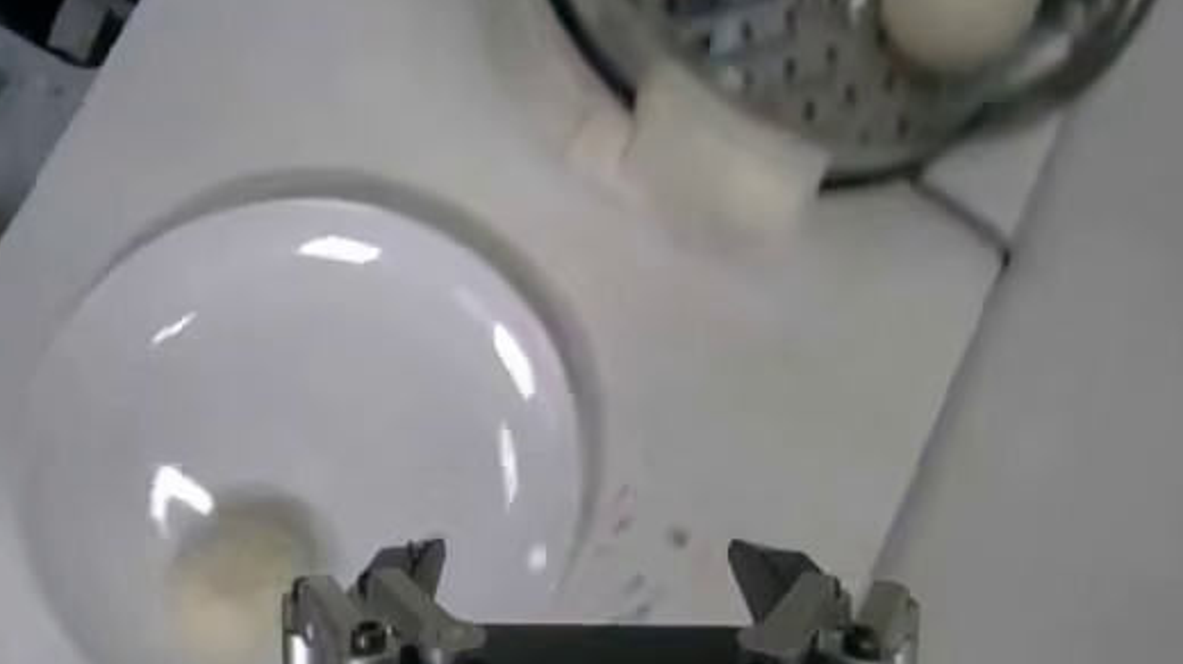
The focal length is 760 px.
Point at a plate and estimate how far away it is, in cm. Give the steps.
Position in the image: (301, 408)
Opposite edges: (36, 566), (551, 336)
Apparent size = sqrt((551 - 36)**2 + (566 - 336)**2) = 564 px
Actual size ~ 31.9 cm
Depth = focal length * actual size / apparent size = 760 * 31.9 / 564 = 43.0 cm
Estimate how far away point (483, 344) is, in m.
0.465
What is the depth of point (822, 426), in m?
0.537
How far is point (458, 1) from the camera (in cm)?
47.8
